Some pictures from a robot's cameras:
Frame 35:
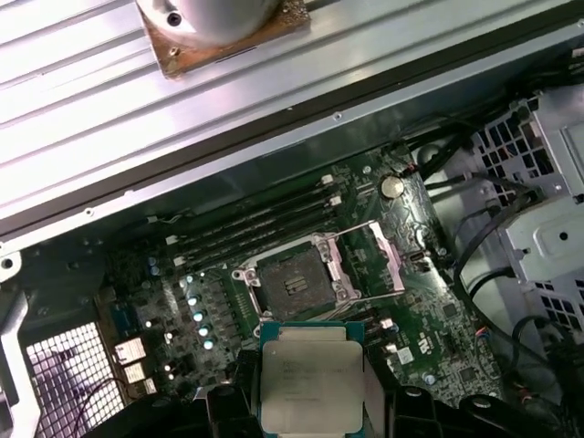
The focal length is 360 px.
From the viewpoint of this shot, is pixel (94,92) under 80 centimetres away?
Yes.
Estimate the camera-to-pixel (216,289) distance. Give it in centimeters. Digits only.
32.3
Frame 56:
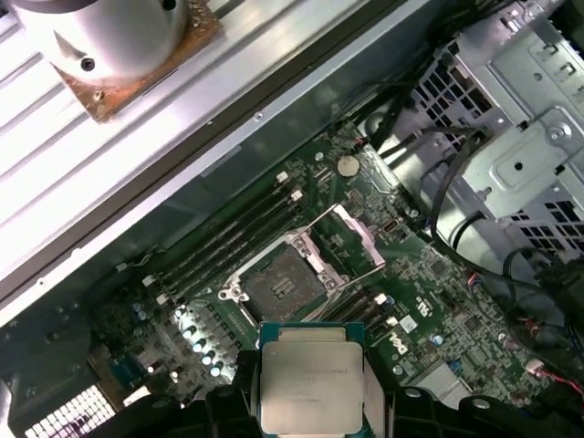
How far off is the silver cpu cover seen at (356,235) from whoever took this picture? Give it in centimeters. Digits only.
32.9
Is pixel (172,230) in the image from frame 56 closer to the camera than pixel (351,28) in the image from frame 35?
Yes.
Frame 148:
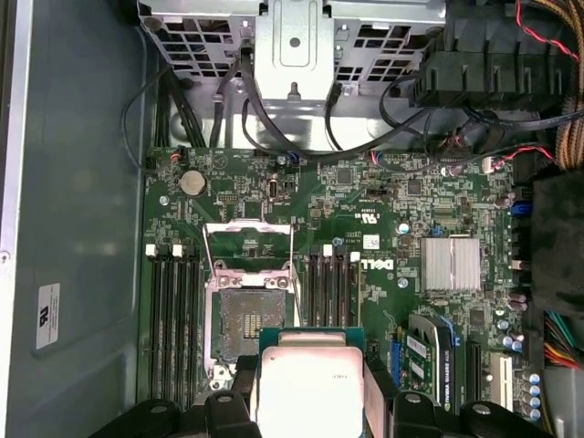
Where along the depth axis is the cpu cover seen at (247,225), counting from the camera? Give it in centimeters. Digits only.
29.4
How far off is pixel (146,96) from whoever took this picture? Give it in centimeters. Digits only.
29.4
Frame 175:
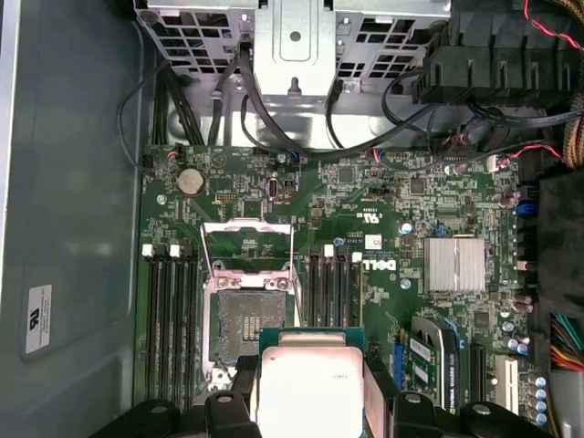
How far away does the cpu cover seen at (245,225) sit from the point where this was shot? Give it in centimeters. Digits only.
28.2
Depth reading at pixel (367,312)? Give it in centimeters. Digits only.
28.5
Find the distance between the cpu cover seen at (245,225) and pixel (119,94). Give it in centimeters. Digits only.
12.8
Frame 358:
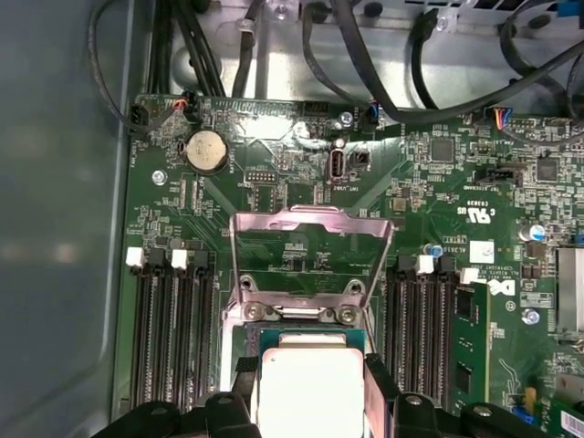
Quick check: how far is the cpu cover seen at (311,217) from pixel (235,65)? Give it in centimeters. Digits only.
12.3
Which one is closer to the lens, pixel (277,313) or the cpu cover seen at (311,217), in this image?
cpu cover seen at (311,217)
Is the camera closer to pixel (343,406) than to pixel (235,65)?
Yes.
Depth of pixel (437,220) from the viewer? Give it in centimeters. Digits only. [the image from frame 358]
18.9
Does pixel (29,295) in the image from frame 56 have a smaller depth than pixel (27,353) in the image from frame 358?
No.
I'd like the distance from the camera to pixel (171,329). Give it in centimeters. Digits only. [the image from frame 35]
32.7
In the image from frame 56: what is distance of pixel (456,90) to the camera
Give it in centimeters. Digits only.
28.2
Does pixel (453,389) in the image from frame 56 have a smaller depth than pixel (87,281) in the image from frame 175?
No.
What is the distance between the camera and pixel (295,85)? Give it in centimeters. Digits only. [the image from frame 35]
35.8
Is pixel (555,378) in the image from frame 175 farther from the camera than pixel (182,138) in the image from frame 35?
No.
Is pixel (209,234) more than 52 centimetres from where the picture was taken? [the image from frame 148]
No.
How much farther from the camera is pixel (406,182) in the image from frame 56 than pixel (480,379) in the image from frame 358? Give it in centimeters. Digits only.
18.9
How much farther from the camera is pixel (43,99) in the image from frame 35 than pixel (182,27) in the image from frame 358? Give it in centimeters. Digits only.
16.3
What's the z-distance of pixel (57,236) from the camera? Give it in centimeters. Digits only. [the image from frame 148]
18.5
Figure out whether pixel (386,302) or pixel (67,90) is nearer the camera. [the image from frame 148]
pixel (67,90)
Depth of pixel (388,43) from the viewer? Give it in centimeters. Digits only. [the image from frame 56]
24.4
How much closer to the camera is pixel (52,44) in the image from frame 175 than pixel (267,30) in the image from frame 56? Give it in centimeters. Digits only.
18.3
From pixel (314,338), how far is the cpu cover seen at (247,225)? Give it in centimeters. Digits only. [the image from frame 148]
15.6
